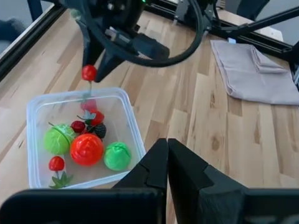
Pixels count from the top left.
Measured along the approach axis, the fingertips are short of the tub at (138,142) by 258 millimetres.
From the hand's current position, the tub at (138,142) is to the left.
